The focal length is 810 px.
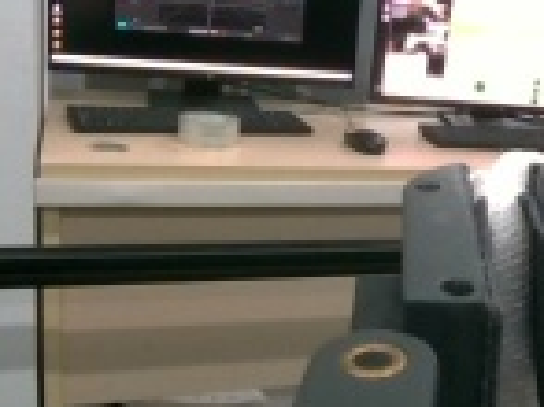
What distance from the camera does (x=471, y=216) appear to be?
0.09m

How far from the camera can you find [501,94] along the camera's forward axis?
5.705ft

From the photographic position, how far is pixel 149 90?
5.613ft

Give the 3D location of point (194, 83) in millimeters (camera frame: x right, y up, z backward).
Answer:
(-154, 251, -1724)

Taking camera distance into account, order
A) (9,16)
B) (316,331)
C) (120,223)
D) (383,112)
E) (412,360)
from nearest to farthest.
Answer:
(412,360), (9,16), (120,223), (316,331), (383,112)

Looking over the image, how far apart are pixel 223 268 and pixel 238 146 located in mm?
454

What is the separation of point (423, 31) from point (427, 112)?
0.20m

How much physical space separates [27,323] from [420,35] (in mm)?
946

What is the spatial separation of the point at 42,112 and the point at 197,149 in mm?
267

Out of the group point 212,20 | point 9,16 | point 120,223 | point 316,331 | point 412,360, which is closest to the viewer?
point 412,360

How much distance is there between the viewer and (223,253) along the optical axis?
1009mm

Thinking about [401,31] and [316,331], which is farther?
[401,31]

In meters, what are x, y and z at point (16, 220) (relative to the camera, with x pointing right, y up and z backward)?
(-0.357, -0.023, -1.234)

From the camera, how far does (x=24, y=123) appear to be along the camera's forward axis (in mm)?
1201

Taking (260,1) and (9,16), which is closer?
(9,16)

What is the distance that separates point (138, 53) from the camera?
1.61m

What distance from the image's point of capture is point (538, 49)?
1.71 m

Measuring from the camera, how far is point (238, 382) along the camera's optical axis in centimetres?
145.4

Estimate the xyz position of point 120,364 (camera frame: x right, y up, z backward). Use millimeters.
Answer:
(-241, -264, -1387)

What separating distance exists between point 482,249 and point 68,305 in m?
1.30

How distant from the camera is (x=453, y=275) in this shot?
81 mm

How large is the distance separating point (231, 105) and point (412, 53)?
399 mm

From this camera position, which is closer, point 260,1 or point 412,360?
point 412,360
